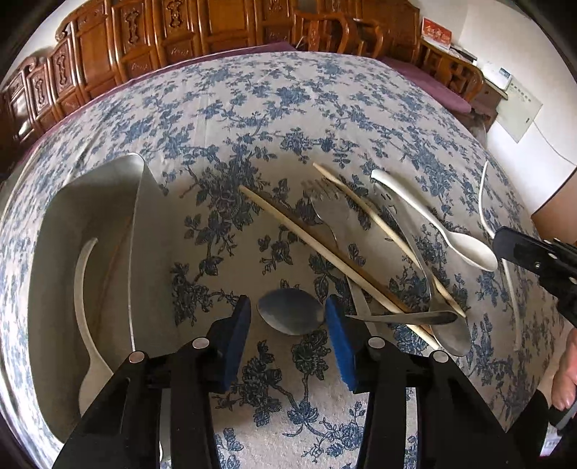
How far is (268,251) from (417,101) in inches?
16.79

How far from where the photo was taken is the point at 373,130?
23.8 centimetres

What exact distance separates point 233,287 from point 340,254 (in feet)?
0.251

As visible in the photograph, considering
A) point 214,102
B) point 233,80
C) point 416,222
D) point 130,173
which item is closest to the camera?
point 130,173

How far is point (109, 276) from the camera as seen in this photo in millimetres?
140

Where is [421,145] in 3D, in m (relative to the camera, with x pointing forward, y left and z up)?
(0.236, -0.178, 0.133)

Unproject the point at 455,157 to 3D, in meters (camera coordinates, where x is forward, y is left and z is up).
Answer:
(0.238, -0.246, 0.130)

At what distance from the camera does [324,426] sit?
0.346 ft

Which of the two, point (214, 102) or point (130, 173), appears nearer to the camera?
point (130, 173)

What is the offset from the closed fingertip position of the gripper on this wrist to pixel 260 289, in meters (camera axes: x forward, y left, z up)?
(0.015, 0.019, 0.005)

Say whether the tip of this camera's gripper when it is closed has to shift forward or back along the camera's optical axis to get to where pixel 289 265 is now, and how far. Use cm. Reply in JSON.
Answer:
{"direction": "forward", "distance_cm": 2.4}

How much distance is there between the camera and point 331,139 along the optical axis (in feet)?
0.726

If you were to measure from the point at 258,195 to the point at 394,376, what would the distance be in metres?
0.161

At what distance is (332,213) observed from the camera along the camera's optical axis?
6.89 inches

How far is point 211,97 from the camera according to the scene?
0.265m

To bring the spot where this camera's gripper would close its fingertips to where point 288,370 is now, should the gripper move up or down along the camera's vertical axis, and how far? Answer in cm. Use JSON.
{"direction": "down", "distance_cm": 4.3}

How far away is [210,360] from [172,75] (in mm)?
542

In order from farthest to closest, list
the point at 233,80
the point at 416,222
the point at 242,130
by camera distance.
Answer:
the point at 233,80 → the point at 242,130 → the point at 416,222

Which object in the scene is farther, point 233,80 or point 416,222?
point 233,80

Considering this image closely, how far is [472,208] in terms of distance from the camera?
0.194m

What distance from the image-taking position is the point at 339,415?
10.9cm

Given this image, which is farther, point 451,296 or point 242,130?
point 242,130

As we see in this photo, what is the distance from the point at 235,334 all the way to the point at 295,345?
5.9 centimetres

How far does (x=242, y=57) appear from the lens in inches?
14.55

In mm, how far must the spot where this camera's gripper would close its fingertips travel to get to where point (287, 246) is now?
45

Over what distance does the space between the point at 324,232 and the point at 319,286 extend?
0.043 m

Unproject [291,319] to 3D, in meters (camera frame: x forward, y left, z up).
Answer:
(0.123, -0.002, -0.042)
